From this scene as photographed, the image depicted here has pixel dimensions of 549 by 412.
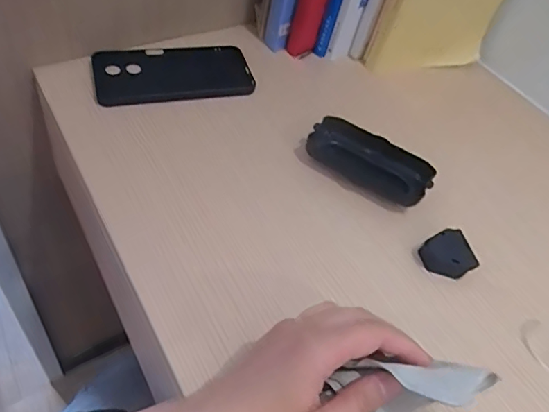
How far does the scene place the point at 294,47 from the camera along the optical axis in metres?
0.546

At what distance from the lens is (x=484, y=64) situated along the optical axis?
23.04 inches

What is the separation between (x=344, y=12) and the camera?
0.522 m

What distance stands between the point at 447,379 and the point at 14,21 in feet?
1.863

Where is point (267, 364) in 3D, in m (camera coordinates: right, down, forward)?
(-0.005, 0.086, 0.260)

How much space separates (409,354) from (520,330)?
0.474 ft

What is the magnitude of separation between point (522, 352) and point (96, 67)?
17.86 inches

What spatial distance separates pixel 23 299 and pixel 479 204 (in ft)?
1.948

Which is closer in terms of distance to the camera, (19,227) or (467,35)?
(467,35)

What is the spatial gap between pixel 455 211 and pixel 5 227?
0.577 metres

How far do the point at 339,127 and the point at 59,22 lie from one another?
0.380 metres

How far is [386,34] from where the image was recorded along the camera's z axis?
0.527 m

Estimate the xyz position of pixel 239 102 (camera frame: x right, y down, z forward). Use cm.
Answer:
(-3.7, -10.7, 48.1)

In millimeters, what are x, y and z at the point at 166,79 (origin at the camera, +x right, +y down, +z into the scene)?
(-115, -134, 482)

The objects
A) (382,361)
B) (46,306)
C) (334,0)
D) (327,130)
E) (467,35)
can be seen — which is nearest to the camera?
(382,361)

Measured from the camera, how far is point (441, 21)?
0.538 metres

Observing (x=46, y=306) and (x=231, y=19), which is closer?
(x=231, y=19)

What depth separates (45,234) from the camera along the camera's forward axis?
0.653m

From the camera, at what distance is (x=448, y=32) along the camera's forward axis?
1.815 ft

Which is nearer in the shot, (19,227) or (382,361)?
(382,361)

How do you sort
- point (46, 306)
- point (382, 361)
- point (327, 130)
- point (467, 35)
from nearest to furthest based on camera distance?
point (382, 361) < point (327, 130) < point (467, 35) < point (46, 306)

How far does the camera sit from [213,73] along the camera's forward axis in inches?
19.41

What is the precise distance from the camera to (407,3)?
0.503 metres
